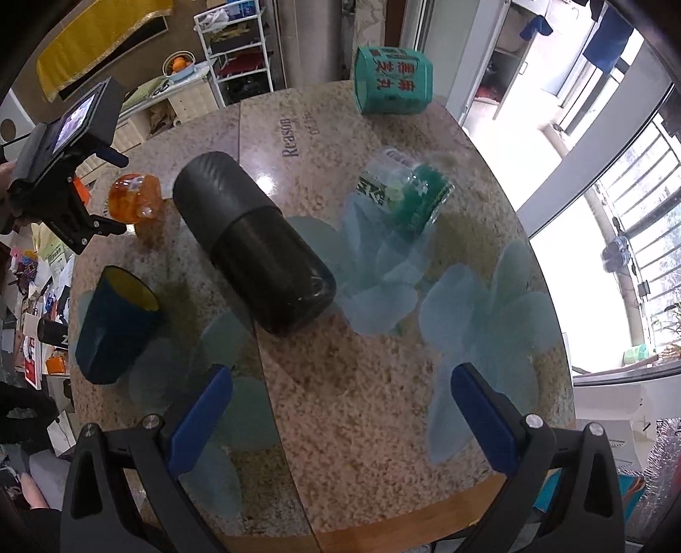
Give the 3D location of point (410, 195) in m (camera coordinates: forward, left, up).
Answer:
(0.206, -0.056, 0.081)

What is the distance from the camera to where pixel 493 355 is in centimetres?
22.1

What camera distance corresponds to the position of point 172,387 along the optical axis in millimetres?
208

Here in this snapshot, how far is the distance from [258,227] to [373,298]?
0.118 m

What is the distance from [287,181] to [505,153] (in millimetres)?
1745

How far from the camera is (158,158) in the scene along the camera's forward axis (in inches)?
11.67

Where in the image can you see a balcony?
(567, 191)

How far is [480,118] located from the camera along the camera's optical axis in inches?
54.35

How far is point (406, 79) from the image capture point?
24.1 centimetres

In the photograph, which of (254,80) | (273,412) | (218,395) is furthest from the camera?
(254,80)

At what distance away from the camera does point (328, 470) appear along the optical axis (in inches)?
7.51

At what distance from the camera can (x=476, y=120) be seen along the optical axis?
138.8 cm

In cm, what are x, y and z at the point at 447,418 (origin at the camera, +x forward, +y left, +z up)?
(20.5, -9.6, -11.7)

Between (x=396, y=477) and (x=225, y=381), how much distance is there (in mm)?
184

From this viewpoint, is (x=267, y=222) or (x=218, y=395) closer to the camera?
(x=218, y=395)

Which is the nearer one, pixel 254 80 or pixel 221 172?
pixel 221 172

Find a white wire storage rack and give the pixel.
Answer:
[238,51]

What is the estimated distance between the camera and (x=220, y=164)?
19.4 cm

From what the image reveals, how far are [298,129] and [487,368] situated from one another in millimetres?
365
